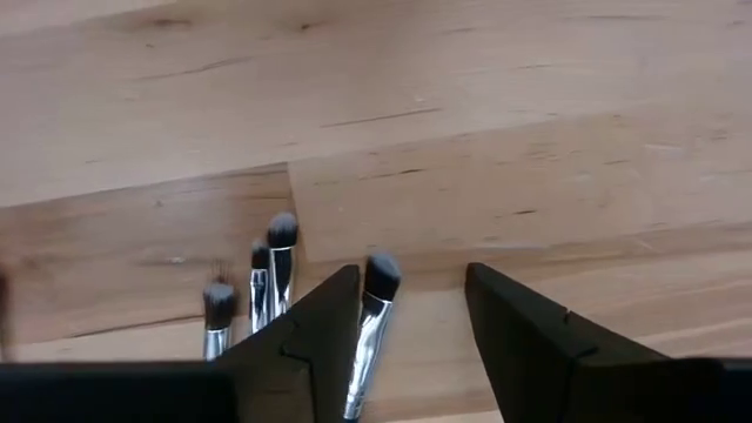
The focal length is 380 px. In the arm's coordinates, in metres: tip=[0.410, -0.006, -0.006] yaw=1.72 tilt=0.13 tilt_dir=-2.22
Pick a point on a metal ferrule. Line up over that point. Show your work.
Metal ferrule: pixel (260, 275)
Where the gripper would land: (420, 270)
Gap right in the picture ≈ -0.048 m
Gap up in the picture ≈ -0.002 m
Picture right, in the arm's axes = (cos(yaw), sin(yaw)) = (cos(1.72), sin(1.72)) = (-0.149, 0.989)
Picture up, in the arm's axes = (-sin(yaw), cos(yaw)) = (-0.989, -0.149)
Move = gap right × picture right + gap up × picture up = -0.048 × (-0.149, 0.989) + (-0.002) × (-0.989, -0.149) = (0.009, -0.047) m
New position = tip + move = (0.410, -0.006) + (0.009, -0.047) = (0.419, -0.053) m
Length of the move = √(0.009² + (-0.047)²) = 0.048 m
Already lined up (within 0.02 m)? 0.048 ≥ 0.02, so no
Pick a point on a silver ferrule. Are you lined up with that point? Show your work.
Silver ferrule: pixel (377, 307)
Where the gripper would land: (420, 270)
Gap right in the picture ≈ -0.012 m
Gap up in the picture ≈ -0.011 m
Picture right, in the arm's axes = (cos(yaw), sin(yaw)) = (cos(1.72), sin(1.72)) = (-0.149, 0.989)
Picture up, in the arm's axes = (-sin(yaw), cos(yaw)) = (-0.989, -0.149)
Move = gap right × picture right + gap up × picture up = -0.012 × (-0.149, 0.989) + (-0.011) × (-0.989, -0.149) = (0.013, -0.010) m
New position = tip + move = (0.410, -0.006) + (0.013, -0.010) = (0.423, -0.016) m
Length of the move = √(0.013² + (-0.010)²) = 0.016 m
Lined up (within 0.02 m)? 0.016 < 0.02, so yes
